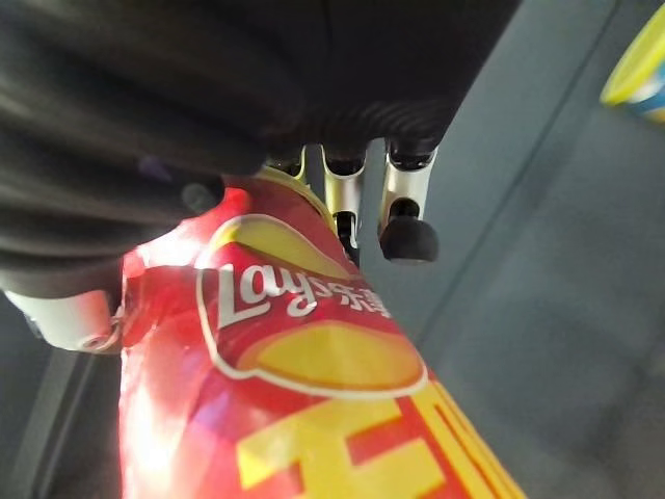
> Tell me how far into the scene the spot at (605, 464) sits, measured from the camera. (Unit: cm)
~30.0 cm
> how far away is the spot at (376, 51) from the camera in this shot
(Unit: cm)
~5.8 cm
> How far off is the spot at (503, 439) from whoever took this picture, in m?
~0.384 m
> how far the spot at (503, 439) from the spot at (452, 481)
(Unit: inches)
~16.1 in
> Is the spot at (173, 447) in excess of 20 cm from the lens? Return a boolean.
false
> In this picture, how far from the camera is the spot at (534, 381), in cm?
~37.0 cm
